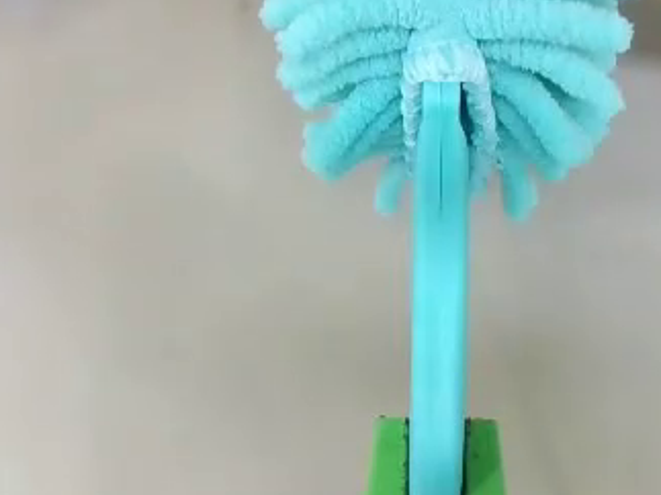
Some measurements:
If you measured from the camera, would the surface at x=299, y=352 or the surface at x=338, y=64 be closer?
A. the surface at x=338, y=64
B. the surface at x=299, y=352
A. the surface at x=338, y=64
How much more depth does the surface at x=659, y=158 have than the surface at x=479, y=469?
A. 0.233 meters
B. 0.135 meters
A. 0.233 meters
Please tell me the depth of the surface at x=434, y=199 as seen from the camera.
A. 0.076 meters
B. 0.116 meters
B. 0.116 meters
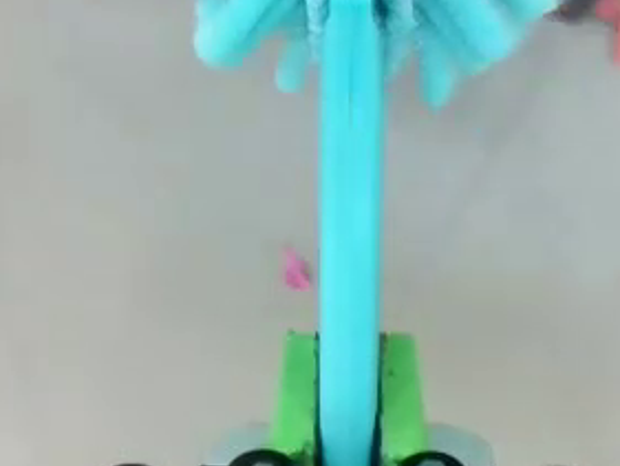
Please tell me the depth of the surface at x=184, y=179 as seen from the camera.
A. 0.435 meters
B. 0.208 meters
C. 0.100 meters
A. 0.435 meters
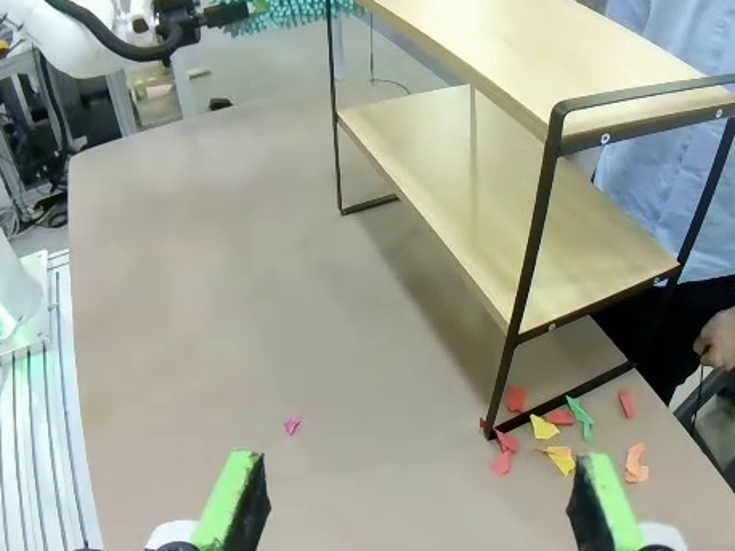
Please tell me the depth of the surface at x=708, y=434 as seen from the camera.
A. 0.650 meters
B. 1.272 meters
B. 1.272 meters
